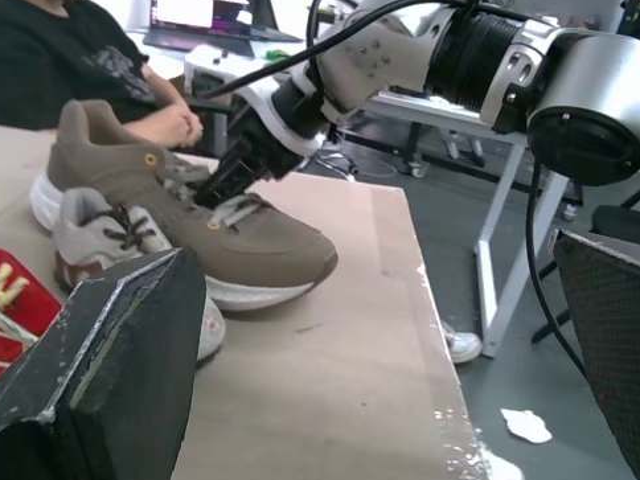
Prompt: Find which of the spot at (42, 15) and the spot at (255, 160) lies farther from the camera.
Response: spot at (42, 15)

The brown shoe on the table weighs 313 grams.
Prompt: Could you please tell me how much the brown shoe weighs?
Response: The brown shoe weighs 313 grams.

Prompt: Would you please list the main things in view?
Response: There are several shoes, a robot arm, black gripper jaws, a table, a laptop, cables and a person.

Prompt: Please determine whether the seated person located at (35, 40) is closer to the camera than the spot at (102, 307). Answer yes or no.
Response: no

Prompt: What is the distance between the spot at (318, 267) and the seated person located at (35, 40), measured point to point? Use mm. No need to be exact. Just the number.
Response: 769

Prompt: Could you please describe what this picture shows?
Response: A robot arm reaches its black gripper into the laces of a brown shoe on a table, with other shoes nearby and a person in a dark shirt sitting behind.

Prompt: Quick one: depth of the spot at (218, 325)? Use mm. No need to be exact. Just the number.
Response: 344

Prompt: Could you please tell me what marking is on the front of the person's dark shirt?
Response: A pale printed design

